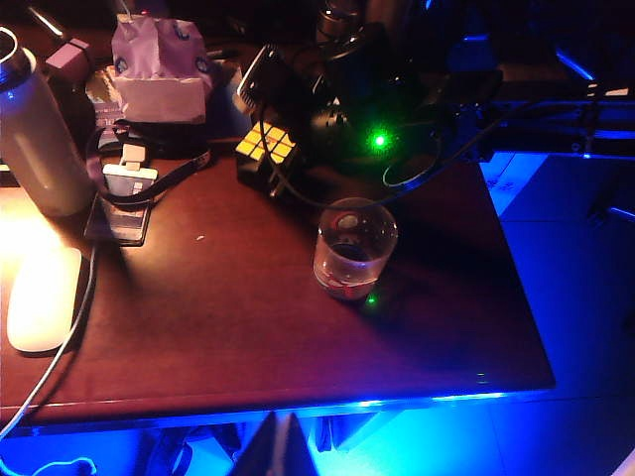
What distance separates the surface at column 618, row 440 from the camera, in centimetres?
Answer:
126.0 centimetres
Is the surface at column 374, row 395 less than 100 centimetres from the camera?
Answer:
yes
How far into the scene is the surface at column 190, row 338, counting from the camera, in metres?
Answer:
0.460 metres
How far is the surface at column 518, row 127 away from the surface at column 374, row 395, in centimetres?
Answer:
28.3 centimetres
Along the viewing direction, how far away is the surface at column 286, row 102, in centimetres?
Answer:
46.0 centimetres
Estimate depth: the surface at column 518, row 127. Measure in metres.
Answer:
0.358 metres
